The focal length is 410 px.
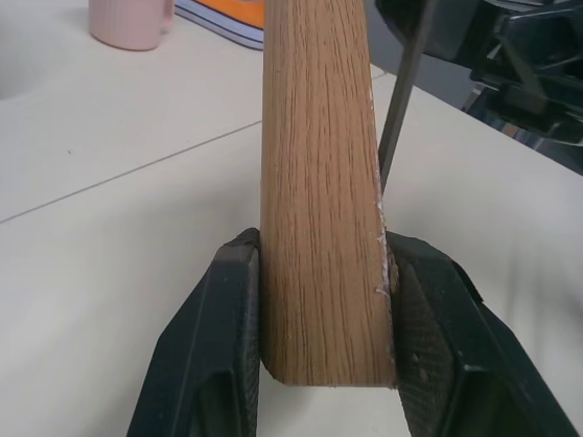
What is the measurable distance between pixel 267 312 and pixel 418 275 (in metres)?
0.032

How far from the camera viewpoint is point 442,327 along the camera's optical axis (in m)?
0.064

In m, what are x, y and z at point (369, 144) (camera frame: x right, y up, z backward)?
(0.018, 0.017, -0.095)

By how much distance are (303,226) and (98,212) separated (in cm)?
20.1

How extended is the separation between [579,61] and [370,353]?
0.110m

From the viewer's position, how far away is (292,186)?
91mm

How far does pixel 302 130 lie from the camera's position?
97 mm

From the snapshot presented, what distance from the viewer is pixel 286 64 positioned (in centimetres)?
10.3

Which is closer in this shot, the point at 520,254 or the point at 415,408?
the point at 415,408

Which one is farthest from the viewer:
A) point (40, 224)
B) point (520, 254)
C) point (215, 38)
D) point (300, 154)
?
point (215, 38)

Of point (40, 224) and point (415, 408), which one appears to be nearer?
point (415, 408)

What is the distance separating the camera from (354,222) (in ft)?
0.286

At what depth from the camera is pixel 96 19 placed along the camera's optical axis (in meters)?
0.406

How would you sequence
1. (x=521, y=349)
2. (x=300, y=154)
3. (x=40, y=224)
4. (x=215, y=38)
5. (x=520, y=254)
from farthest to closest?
(x=215, y=38) → (x=520, y=254) → (x=40, y=224) → (x=300, y=154) → (x=521, y=349)

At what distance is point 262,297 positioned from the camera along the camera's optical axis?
8.9cm

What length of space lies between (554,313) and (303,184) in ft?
1.030

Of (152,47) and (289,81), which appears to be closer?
(289,81)

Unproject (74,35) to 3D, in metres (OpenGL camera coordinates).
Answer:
(-0.226, 0.191, -0.414)

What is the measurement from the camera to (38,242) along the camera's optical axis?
0.717 ft

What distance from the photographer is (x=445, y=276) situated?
0.073 metres

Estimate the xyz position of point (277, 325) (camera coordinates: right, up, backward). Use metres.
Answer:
(-0.003, -0.022, -0.084)

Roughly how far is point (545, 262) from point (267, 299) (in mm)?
369

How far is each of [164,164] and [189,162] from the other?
0.065 ft
